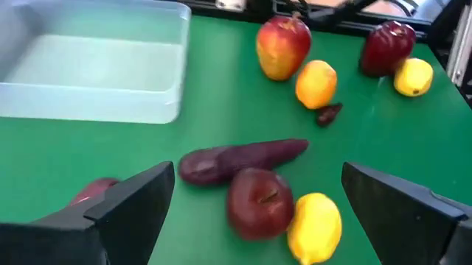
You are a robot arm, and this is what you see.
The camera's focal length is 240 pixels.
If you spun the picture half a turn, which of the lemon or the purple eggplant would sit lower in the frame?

the purple eggplant

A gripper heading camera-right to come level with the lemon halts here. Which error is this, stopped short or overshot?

stopped short

